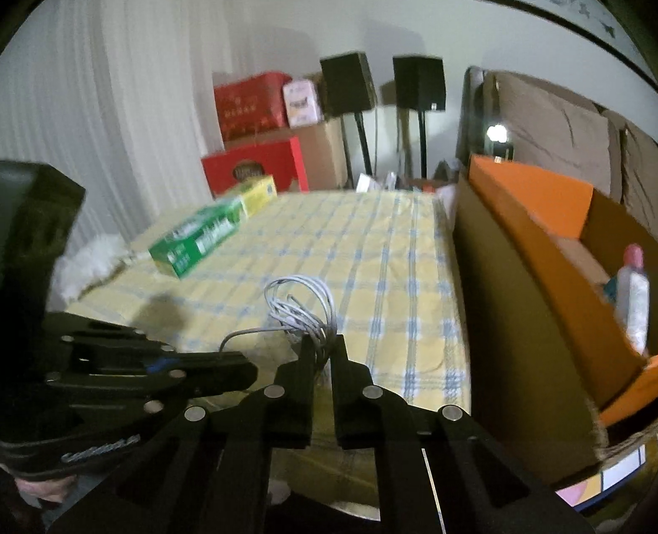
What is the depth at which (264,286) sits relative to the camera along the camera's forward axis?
249mm

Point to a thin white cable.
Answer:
(293,310)

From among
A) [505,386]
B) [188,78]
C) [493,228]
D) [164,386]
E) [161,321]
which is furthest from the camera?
[188,78]

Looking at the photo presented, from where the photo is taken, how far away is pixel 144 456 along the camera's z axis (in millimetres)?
41

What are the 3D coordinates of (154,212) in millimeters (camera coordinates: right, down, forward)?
(-430, -137, 526)

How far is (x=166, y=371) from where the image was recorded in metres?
0.09

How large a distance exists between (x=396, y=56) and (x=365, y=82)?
21.9 cm

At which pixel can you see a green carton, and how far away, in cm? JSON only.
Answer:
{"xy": [197, 241], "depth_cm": 30.2}

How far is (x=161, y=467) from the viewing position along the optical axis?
0.04 meters

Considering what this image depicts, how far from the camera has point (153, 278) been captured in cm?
29.5

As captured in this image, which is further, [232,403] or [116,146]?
[116,146]

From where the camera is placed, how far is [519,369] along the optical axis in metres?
0.12

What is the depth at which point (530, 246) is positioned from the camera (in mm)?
127

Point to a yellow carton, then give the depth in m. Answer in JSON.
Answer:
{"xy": [259, 196], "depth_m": 0.397}

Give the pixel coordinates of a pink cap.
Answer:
[633, 256]

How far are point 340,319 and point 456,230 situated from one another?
201 millimetres

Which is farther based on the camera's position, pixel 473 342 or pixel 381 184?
pixel 381 184

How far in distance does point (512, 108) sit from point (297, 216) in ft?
2.74

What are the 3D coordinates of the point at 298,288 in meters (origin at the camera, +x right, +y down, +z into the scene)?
(-0.028, 0.020, 0.236)

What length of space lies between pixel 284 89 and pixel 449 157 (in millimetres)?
741

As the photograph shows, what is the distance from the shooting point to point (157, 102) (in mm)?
459
